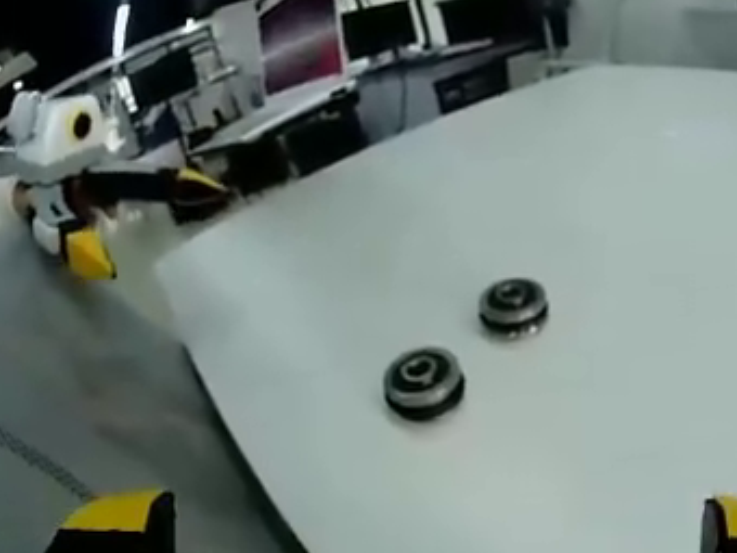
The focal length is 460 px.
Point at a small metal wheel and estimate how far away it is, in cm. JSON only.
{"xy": [425, 384], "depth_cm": 23.0}
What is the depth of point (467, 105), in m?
2.262
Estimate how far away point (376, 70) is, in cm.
244.2
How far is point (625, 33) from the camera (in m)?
2.032
